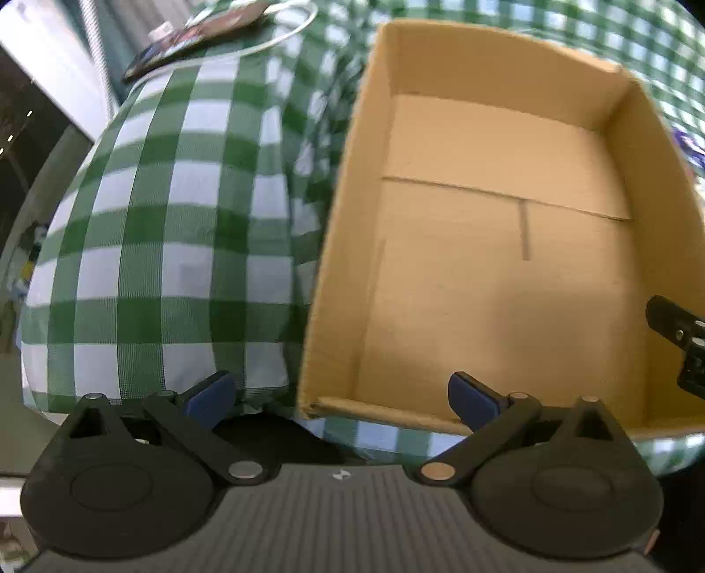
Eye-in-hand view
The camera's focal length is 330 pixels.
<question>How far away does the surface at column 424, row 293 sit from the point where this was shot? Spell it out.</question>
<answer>Ten inches.</answer>
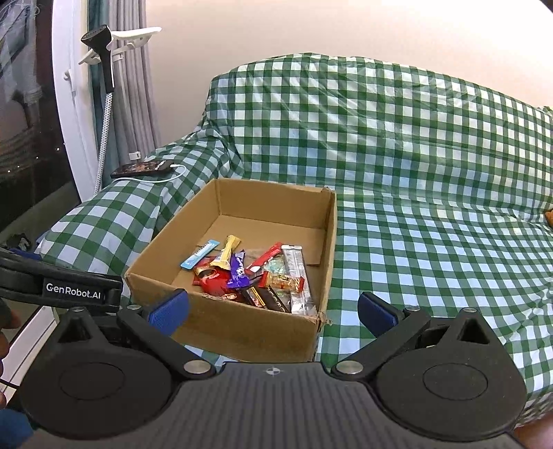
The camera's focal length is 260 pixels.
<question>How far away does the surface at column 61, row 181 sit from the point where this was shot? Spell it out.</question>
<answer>Thirty-nine inches.</answer>
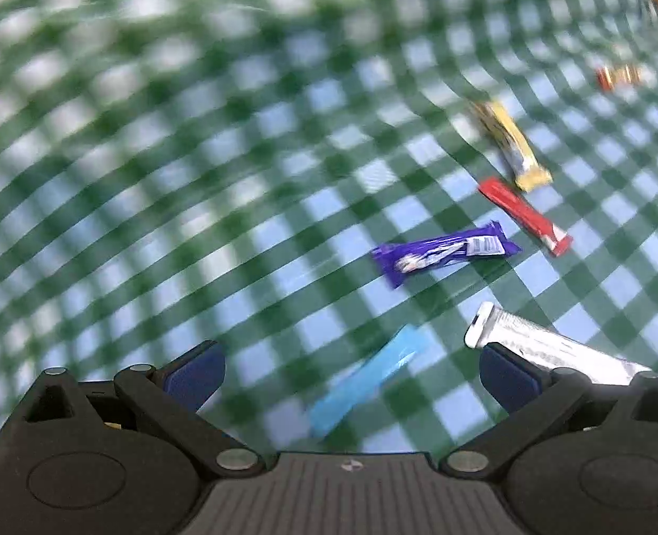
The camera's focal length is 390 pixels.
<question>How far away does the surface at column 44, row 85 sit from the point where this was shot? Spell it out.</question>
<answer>Eleven inches.</answer>
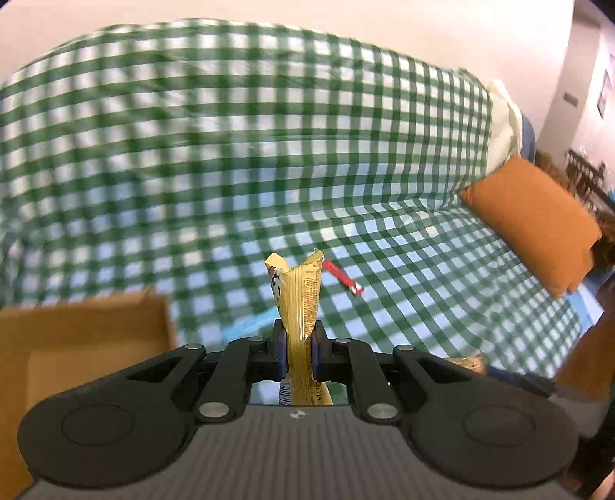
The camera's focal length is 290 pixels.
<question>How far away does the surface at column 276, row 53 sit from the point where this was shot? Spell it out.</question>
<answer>Nineteen inches.</answer>
